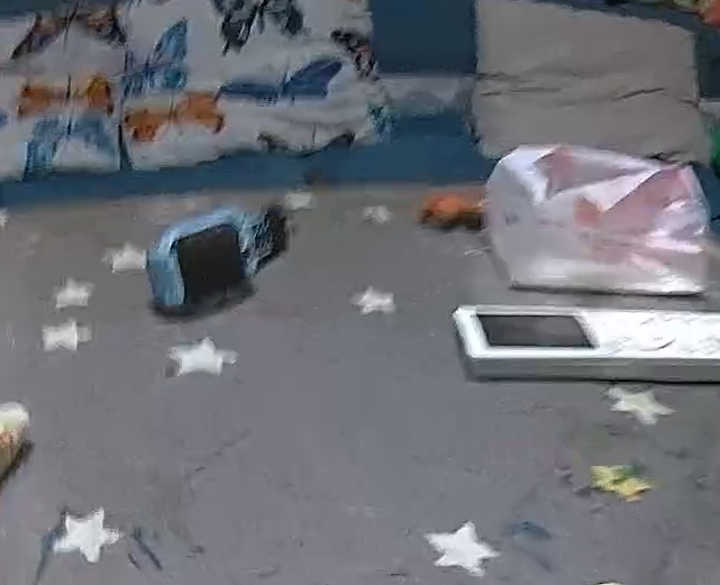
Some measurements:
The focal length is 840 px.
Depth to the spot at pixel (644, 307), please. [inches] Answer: 17.8 in
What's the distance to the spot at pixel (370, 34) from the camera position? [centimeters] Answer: 189.4 cm
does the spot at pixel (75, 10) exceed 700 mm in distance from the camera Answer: Yes
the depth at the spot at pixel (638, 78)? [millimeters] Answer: 1993 mm
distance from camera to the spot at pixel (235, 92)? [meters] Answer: 1.820 m
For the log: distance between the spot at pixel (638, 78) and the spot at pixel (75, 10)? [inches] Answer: 53.3 in
